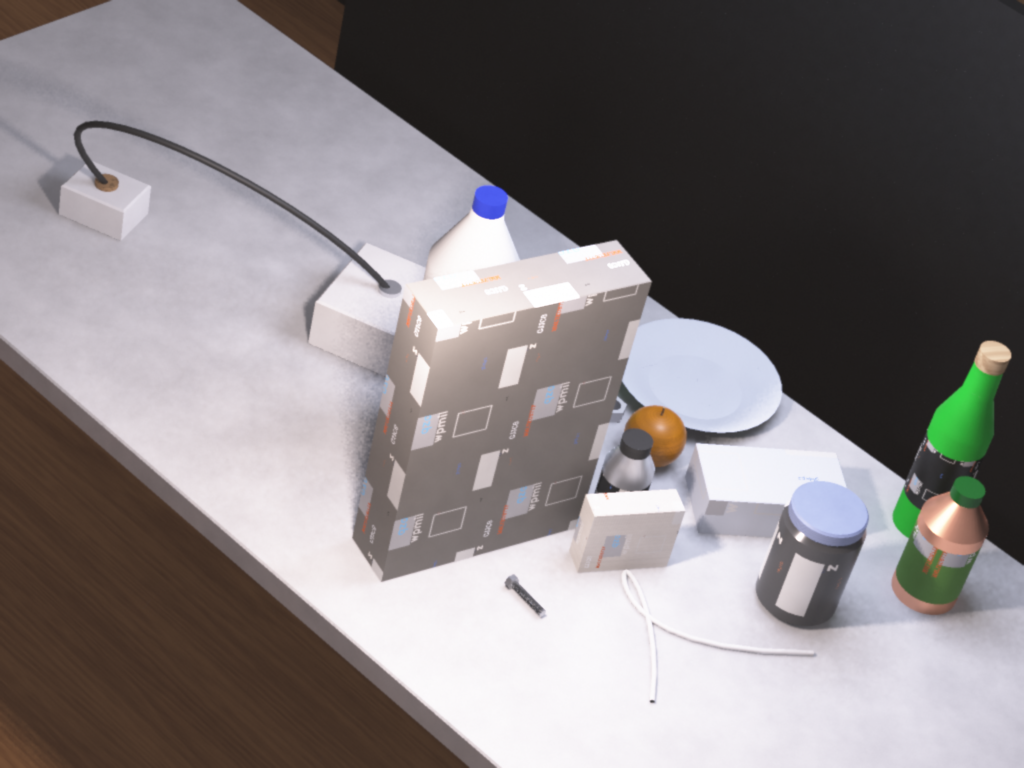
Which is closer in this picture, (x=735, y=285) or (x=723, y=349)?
(x=723, y=349)

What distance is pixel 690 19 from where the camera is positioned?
2725mm

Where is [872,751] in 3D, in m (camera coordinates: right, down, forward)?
(0.325, 0.331, 2.084)

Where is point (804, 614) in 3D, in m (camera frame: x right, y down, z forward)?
(0.274, 0.216, 2.167)

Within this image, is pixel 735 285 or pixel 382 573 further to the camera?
pixel 735 285

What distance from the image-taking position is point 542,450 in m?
2.112

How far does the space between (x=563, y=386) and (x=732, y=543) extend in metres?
0.296

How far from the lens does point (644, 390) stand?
2.384 m

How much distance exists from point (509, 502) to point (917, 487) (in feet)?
1.386

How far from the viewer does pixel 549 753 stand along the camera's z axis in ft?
6.590

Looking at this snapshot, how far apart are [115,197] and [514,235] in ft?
1.454

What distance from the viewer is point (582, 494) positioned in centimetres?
219.3

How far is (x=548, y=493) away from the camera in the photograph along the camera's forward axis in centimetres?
216.3

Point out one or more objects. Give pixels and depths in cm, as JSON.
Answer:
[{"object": "jar", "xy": [812, 553], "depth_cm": 211.7}, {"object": "plate", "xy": [702, 375], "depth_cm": 243.0}]

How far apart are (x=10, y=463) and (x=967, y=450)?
1.329 m

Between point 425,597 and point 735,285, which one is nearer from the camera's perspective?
point 425,597

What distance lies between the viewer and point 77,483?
2.984 meters

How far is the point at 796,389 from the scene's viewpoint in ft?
9.330
